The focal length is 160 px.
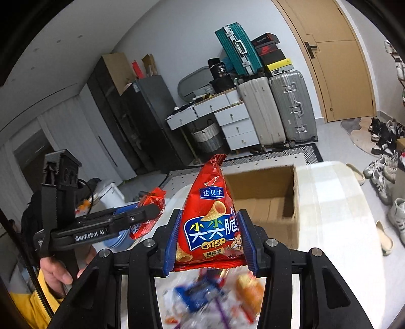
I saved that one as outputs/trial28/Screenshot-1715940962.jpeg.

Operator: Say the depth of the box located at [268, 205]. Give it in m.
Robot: 0.44 metres.
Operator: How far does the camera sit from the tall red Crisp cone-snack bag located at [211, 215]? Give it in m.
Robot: 0.11 metres.
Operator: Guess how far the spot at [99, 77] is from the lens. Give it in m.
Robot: 2.13 metres.
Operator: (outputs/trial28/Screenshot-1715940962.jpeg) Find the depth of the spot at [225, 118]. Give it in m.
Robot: 1.88 metres.
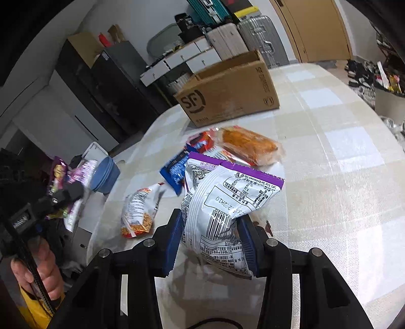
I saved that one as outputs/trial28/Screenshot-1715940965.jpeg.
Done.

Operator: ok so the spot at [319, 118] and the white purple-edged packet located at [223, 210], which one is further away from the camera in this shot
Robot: The spot at [319, 118].
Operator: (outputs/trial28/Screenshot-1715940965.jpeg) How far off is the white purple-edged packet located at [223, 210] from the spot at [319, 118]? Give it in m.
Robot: 0.27 metres.
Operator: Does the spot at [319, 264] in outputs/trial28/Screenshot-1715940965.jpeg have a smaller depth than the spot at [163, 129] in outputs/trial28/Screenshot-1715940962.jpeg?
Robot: Yes.
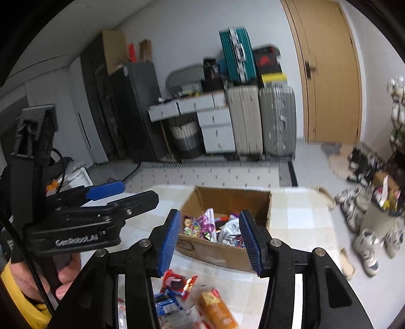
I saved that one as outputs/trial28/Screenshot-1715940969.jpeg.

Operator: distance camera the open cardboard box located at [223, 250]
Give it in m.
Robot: 0.28 metres.
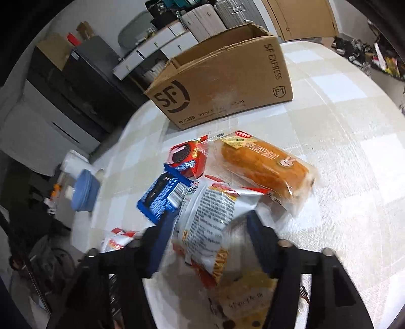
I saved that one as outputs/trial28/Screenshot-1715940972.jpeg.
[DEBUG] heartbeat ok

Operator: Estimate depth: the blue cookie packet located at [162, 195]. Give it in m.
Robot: 0.20 metres.
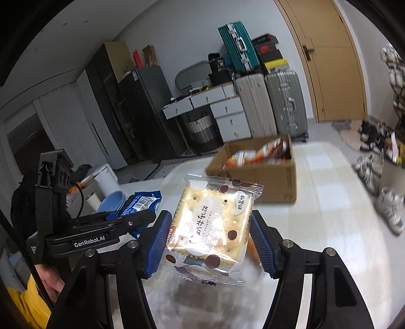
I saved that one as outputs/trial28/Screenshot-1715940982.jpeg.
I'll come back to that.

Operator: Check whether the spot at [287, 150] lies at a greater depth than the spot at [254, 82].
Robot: No.
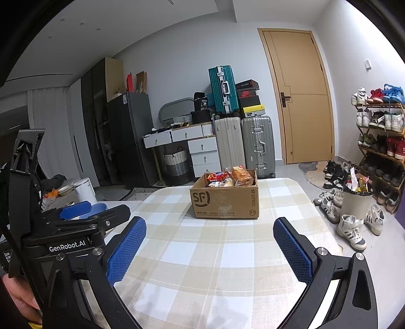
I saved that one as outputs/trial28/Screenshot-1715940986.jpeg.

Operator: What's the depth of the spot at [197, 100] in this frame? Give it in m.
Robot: 2.04 metres.
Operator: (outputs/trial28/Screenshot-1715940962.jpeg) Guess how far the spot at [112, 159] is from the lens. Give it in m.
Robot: 3.42 metres.
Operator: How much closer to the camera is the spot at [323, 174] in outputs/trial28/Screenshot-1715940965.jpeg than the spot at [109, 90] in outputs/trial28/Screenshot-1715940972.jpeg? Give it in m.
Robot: 1.51 metres.
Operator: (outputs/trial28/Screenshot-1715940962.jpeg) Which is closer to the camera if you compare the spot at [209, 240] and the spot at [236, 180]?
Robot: The spot at [209, 240].
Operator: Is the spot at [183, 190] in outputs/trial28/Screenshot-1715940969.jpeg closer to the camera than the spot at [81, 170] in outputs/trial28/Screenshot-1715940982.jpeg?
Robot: Yes.
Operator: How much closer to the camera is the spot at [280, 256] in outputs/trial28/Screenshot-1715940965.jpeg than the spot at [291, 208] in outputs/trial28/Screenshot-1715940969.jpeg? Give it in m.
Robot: 0.39 metres.
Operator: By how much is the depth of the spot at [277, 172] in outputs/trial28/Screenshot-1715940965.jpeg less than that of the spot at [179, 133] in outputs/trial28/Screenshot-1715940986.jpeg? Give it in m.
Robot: 1.95 metres.
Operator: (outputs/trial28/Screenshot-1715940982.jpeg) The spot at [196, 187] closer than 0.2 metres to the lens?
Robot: Yes.
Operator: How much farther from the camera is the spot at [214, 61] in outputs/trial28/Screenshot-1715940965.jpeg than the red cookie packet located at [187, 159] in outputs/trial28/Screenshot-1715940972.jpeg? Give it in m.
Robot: 1.33 metres.
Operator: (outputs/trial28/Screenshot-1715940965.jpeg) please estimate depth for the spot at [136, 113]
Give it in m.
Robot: 2.36 metres.
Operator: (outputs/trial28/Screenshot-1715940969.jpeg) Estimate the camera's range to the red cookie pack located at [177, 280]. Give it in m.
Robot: 0.30 metres.
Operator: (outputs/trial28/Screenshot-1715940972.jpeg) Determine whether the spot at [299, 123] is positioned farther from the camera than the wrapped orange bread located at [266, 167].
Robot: Yes.
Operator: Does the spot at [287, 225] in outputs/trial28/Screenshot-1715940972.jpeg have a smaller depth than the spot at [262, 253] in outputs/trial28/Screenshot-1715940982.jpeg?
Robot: No.
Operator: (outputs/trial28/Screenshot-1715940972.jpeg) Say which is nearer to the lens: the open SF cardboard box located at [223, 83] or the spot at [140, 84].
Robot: The open SF cardboard box located at [223, 83].
